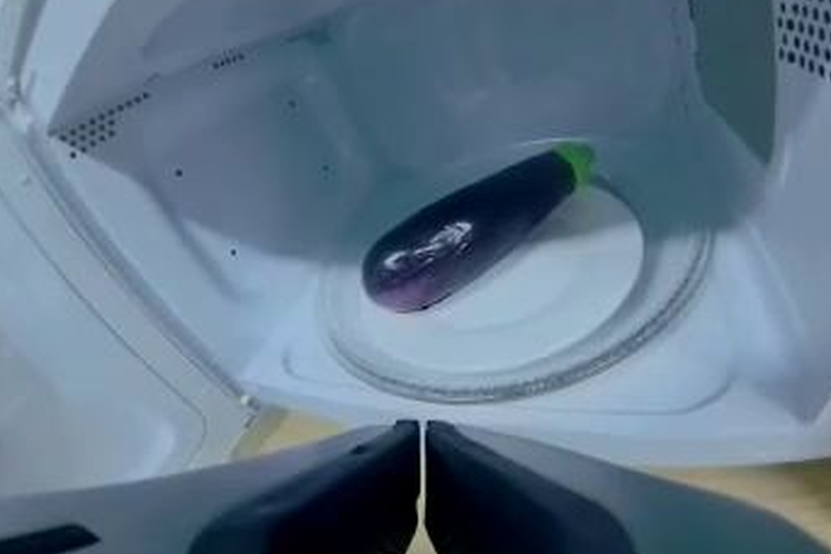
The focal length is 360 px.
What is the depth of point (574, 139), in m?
0.283
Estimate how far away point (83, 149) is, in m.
0.144
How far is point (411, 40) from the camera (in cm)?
28.3
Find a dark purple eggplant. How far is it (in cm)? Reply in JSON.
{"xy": [477, 229], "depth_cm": 18.1}
